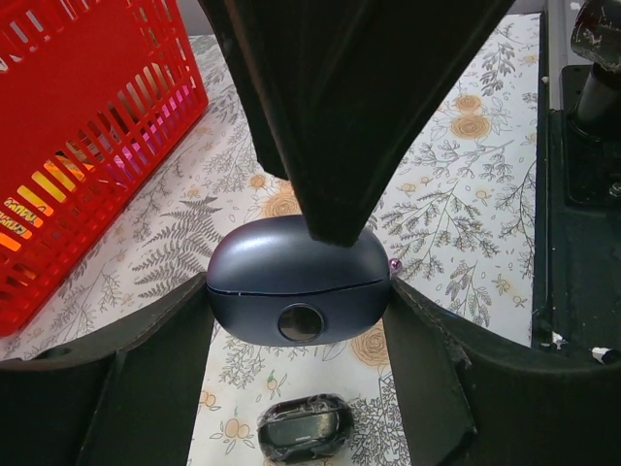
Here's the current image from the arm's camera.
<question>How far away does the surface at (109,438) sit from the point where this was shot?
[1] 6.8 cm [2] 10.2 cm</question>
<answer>[1]</answer>
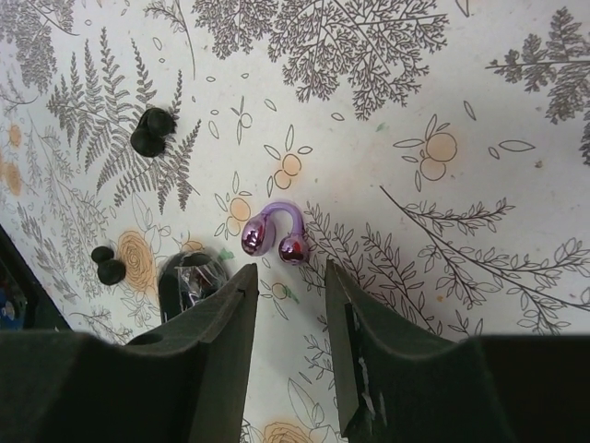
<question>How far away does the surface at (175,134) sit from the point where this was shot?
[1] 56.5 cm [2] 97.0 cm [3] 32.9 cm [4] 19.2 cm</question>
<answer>[4]</answer>
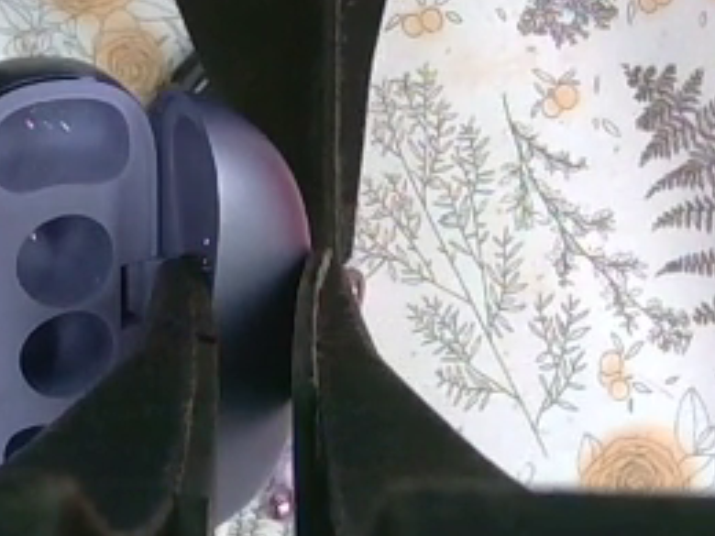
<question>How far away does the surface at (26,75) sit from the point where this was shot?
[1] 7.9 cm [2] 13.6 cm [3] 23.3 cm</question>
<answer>[2]</answer>
